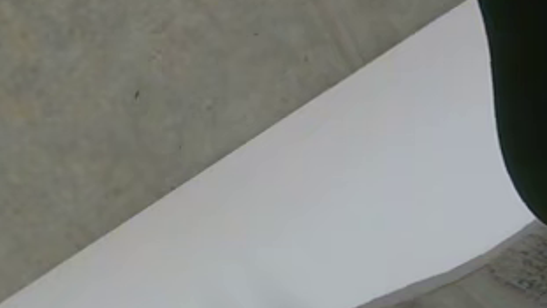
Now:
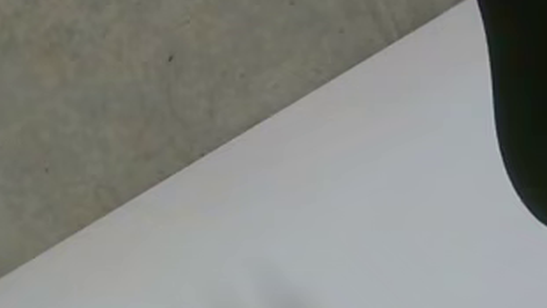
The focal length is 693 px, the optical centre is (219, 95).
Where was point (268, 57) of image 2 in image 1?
[234, 88]
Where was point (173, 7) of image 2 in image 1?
[138, 43]
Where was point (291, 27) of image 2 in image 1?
[256, 58]
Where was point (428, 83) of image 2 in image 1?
[391, 114]
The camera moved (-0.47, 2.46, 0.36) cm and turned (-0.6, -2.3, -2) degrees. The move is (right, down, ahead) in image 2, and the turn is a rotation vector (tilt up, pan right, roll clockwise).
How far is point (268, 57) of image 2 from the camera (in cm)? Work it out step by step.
Match in image 1: (234, 88)
Lens distortion: small
Corrected for the turn = (234, 88) rotated by (0.6, 2.3, 2) degrees = (262, 82)
Disparity in y = 82 − 57 = 25 px
Pixels from centre = 82 − 95 = -13 px
Depth = (focal length × move down − pixels from centre × move ahead) ÷ disparity = (693 × 2.46 − (-13) × 0.36) ÷ 25 = (1704.78 − (-4.68)) ÷ 25 = 1709.46 ÷ 25 = 68.4 cm
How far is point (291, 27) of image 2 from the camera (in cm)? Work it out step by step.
Match in image 1: (256, 58)
Lens distortion: small
Corrected for the turn = (256, 58) rotated by (0.6, 2.3, 2) degrees = (285, 52)
Disparity in y = 52 − 27 = 25 px
Pixels from centre = 52 − 95 = -43 px
Depth = (focal length × move down − pixels from centre × move ahead) ÷ disparity = (693 × 2.46 − (-43) × 0.36) ÷ 25 = (1704.78 − (-15.48)) ÷ 25 = 1720.26 ÷ 25 = 68.8 cm
